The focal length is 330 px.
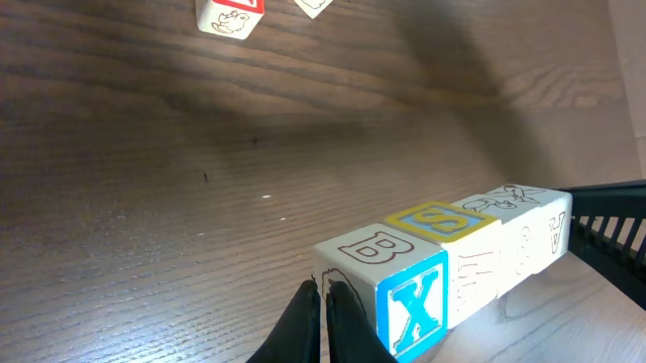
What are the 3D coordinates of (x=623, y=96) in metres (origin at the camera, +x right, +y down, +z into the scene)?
(0.590, -0.170, 0.642)

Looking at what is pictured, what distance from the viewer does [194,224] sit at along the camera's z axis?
17.9 centimetres

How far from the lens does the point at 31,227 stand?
0.142 meters

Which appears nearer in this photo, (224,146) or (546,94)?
(224,146)

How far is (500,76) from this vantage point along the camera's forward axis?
380 mm

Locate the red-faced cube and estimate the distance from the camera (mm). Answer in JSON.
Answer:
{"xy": [230, 14], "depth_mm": 179}

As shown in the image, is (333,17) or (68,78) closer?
(68,78)

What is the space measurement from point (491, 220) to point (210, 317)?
0.490 ft

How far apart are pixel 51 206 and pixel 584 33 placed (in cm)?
75.5

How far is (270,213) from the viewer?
0.204m

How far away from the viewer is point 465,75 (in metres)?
0.340

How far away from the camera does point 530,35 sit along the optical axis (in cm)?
43.9

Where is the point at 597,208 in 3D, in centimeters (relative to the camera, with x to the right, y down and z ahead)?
(12.0, 1.2, 14.3)

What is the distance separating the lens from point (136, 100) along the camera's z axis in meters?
0.170

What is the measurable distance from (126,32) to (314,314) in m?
0.178

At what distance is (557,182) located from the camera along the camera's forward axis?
43.4 cm

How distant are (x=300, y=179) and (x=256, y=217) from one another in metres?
0.039

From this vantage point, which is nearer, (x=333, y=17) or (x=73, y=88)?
(x=73, y=88)
